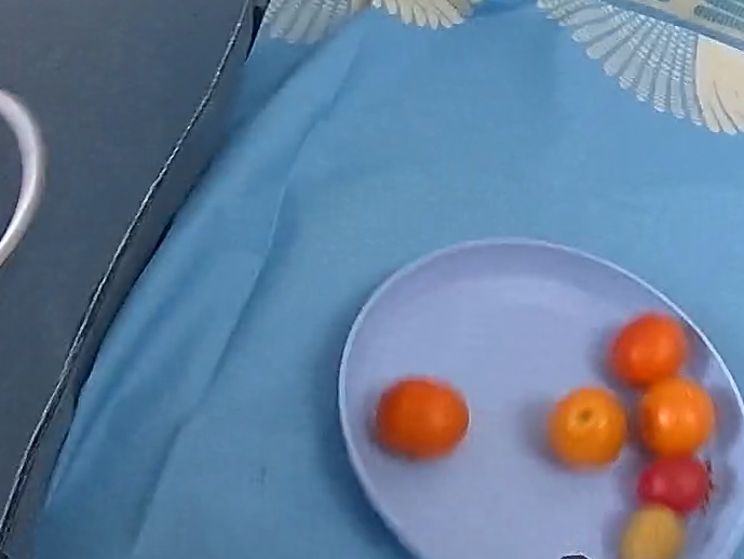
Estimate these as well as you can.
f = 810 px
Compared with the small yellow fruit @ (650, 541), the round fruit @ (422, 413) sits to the left in the photo.
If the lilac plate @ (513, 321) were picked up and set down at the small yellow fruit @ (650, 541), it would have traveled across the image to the right.
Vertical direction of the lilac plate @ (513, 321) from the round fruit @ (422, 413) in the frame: up
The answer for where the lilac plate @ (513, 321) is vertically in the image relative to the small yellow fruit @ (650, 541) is up.
